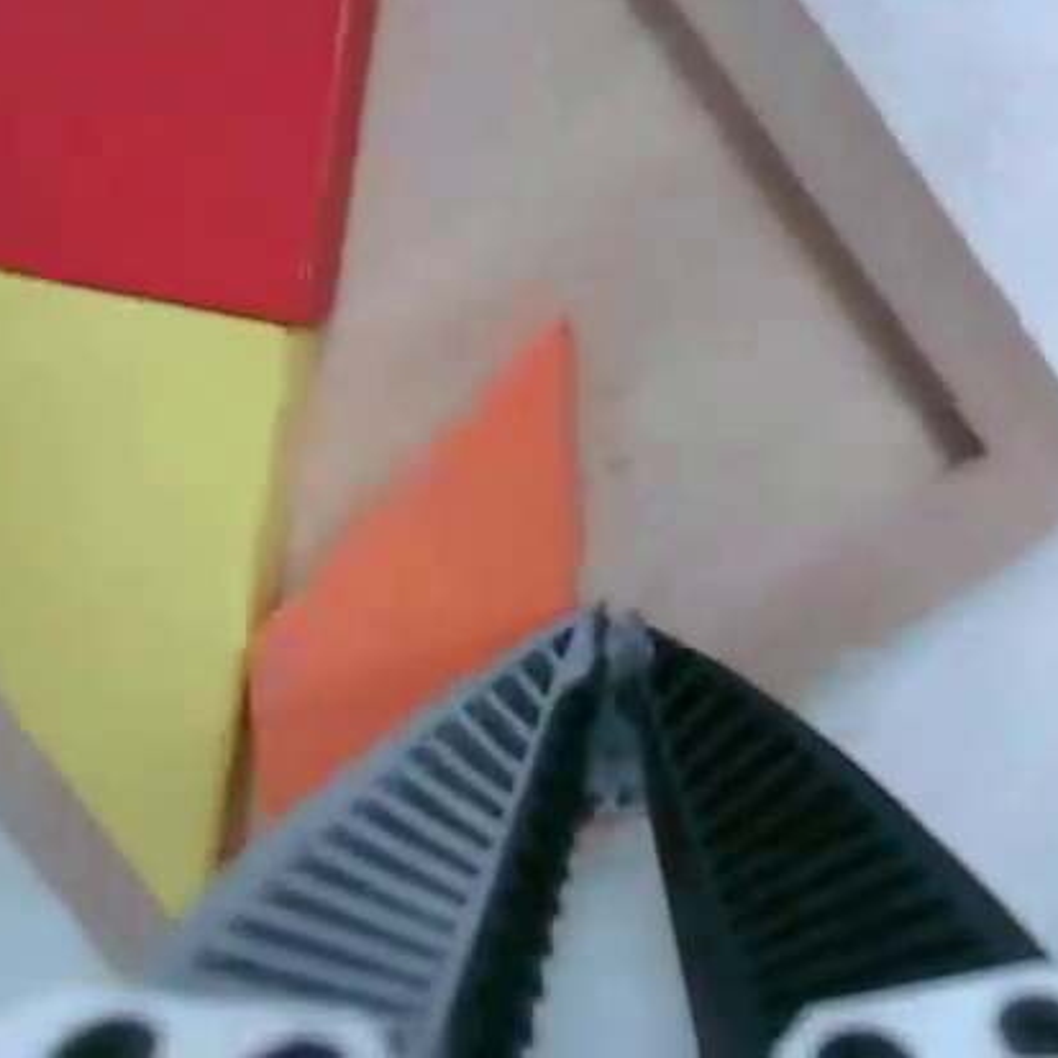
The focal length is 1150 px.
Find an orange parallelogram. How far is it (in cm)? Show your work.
Location: (434, 582)
Edge pixels: (255, 779), (578, 446)
Size in pixels = √((578 − 255)² + (779 − 446)²) = 464 px
True size ≈ 4.9 cm
Depth = focal length × true size / size in pixels = 1150 × 4.9 / 464 = 12.1 cm
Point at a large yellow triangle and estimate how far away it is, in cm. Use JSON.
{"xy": [65, 523], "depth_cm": 11.8}
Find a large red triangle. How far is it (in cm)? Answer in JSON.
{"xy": [142, 60], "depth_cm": 11.2}
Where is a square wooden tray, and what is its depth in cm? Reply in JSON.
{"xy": [844, 137], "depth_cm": 11.5}
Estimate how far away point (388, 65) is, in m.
0.119
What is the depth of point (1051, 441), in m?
0.118
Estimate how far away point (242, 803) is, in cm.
12.6
